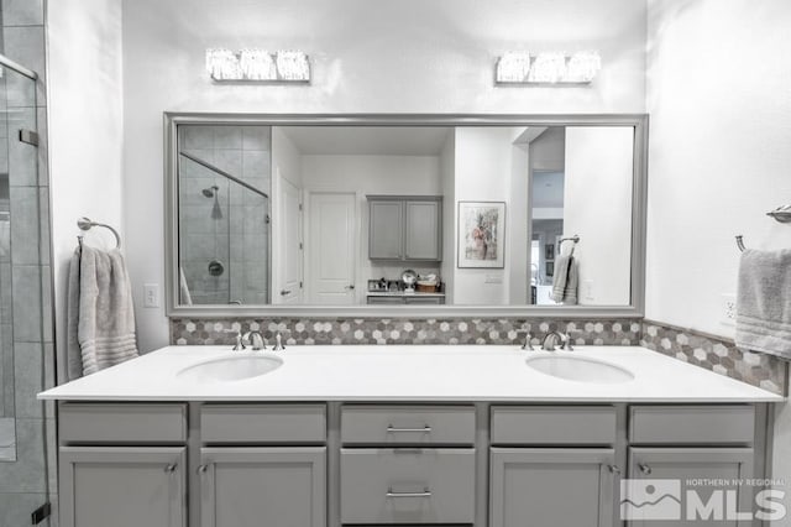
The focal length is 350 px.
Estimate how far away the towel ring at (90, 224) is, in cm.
142.0
